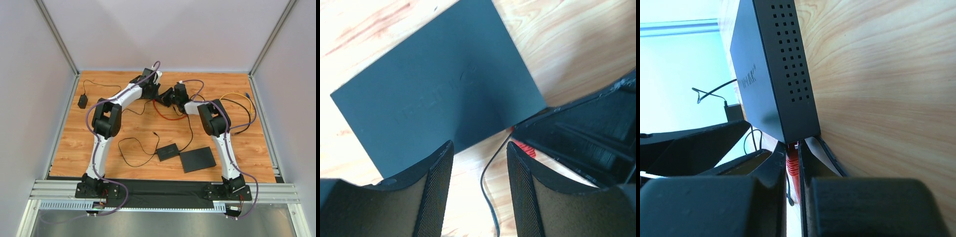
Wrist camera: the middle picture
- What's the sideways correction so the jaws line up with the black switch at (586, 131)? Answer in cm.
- 6.9 cm to the right
